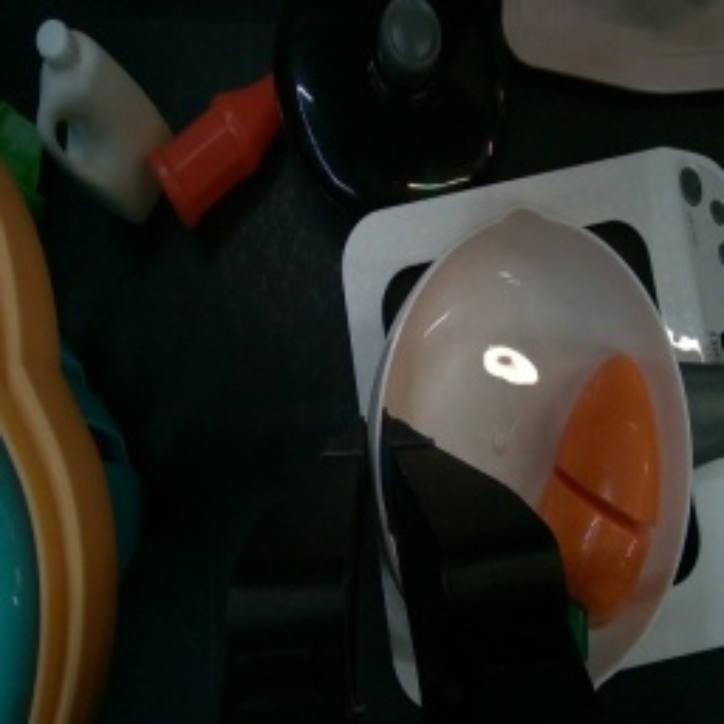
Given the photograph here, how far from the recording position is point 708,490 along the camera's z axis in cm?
17.1

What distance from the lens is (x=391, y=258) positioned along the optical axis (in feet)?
0.582

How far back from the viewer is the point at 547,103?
193 millimetres

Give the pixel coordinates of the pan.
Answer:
(510, 371)

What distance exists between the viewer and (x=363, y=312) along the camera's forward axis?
17.7cm

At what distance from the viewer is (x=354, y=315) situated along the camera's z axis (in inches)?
6.98

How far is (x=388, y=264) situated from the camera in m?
0.177

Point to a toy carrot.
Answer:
(606,468)

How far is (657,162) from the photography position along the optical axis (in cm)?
18.1

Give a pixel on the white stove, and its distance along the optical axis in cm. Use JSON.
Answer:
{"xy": [394, 258], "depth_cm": 17.7}

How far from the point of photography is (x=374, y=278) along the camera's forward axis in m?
0.177

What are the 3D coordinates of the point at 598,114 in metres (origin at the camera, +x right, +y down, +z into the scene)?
(0.103, -0.083, 0.192)

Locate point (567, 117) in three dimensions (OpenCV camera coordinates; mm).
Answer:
(89, -81, 192)
